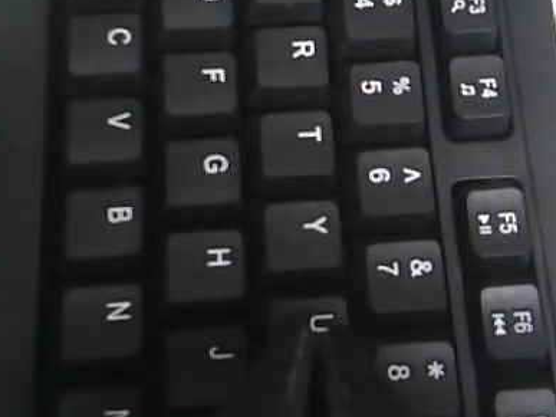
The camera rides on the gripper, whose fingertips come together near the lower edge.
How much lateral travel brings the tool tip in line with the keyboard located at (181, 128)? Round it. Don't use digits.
left three centimetres

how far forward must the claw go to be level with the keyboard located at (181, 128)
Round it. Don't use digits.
four centimetres

